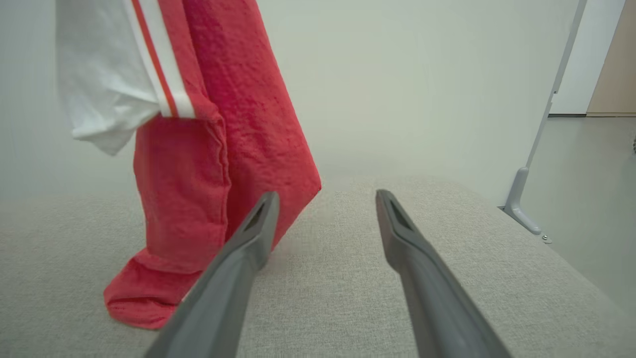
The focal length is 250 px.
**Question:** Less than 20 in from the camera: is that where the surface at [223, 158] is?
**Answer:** Yes

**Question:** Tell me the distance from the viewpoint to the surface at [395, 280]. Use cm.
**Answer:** 26.8

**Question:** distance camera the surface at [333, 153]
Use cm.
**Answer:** 79.9

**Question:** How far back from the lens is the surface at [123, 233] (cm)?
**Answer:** 34.6

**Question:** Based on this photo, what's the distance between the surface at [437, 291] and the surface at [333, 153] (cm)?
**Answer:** 74.5

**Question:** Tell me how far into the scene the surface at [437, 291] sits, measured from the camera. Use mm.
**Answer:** 62

